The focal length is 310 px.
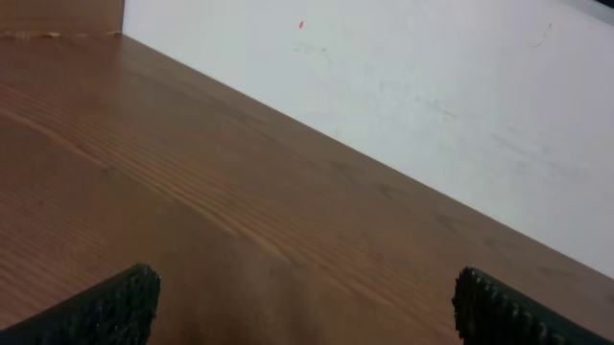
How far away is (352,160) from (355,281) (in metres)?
0.274

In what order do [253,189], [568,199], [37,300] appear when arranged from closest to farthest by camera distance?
[37,300]
[253,189]
[568,199]

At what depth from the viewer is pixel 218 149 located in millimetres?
436

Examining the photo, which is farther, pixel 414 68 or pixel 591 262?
pixel 591 262

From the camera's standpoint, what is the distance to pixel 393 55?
1.746 ft

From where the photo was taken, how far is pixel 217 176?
38.9 cm

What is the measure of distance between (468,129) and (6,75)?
0.686 m

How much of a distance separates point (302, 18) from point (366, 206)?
0.344 meters

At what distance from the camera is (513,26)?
1.565ft

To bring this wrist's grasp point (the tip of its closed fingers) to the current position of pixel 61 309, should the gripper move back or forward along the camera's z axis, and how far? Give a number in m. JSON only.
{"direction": "back", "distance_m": 0.031}

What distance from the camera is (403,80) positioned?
0.545m

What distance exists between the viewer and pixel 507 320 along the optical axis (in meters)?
0.073

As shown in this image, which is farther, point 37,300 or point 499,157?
point 499,157

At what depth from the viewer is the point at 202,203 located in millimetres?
343

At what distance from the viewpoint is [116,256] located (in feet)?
0.836

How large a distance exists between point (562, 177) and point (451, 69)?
0.922 feet

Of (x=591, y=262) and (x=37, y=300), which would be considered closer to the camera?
(x=37, y=300)

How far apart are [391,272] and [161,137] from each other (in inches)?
13.30

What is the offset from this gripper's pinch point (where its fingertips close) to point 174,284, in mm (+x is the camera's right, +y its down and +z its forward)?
(-110, 58, 160)

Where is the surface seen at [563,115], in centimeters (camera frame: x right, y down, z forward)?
(42.0, -9.4, 50.8)

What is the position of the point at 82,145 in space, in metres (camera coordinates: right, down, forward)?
(-0.251, -0.030, 0.340)

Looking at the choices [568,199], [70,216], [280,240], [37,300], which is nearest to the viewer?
[37,300]

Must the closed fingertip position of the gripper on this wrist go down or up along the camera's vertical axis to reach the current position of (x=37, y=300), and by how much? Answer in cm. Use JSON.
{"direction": "down", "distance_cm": 5.3}

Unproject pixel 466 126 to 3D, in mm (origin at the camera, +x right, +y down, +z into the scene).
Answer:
(279, -83, 550)

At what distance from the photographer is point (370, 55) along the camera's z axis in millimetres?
541

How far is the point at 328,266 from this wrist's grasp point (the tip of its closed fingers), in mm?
254

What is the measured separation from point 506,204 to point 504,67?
25.7cm
